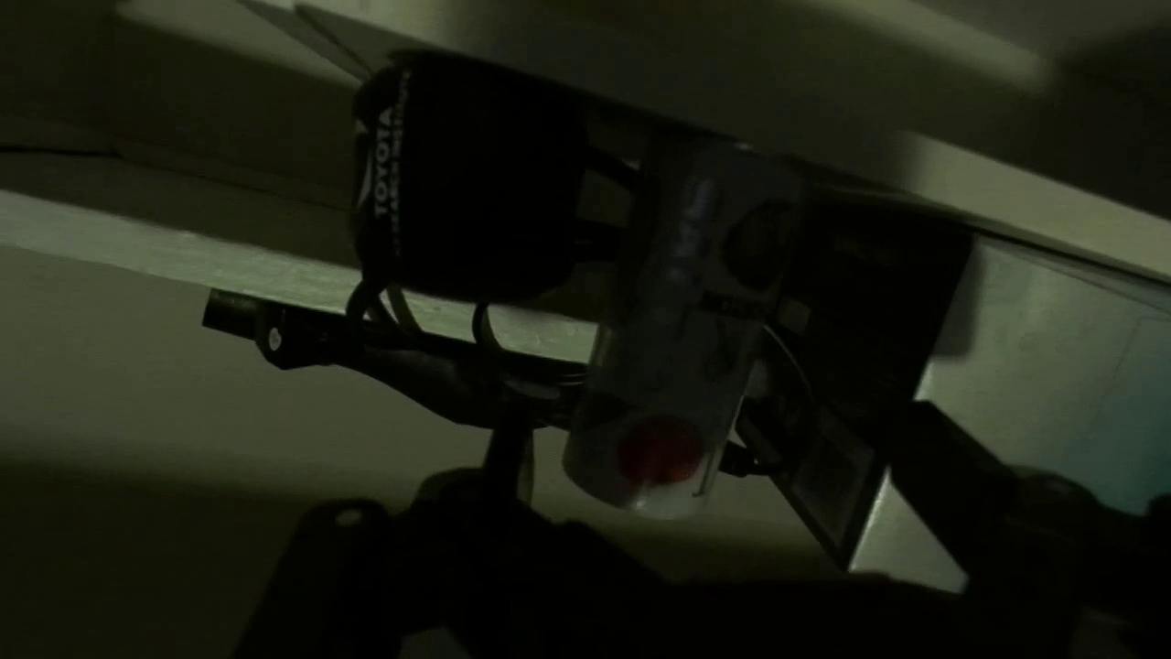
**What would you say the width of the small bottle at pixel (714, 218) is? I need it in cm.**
3.6

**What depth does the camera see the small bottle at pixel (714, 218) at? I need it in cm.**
14.7

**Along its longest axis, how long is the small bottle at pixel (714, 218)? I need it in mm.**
87

